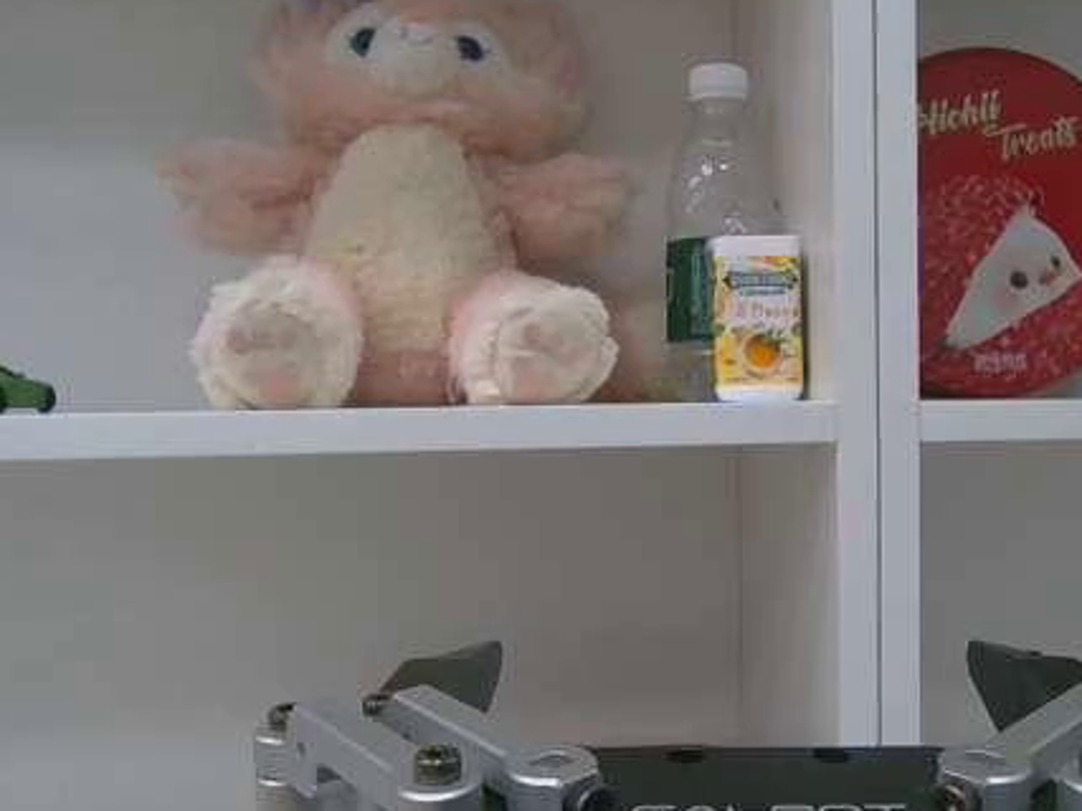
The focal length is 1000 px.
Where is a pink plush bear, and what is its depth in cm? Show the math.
Pixel: (419, 191)
Edge pixels: (171, 183), (622, 174)
Apparent size = sqrt((622 - 171)^2 + (183 - 174)^2) = 451 px
True size ≈ 23.7 cm
Depth = focal length * true size / apparent size = 1000 * 23.7 / 451 = 52.5 cm
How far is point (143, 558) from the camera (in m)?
0.627
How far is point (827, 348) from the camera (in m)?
0.451
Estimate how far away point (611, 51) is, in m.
0.651
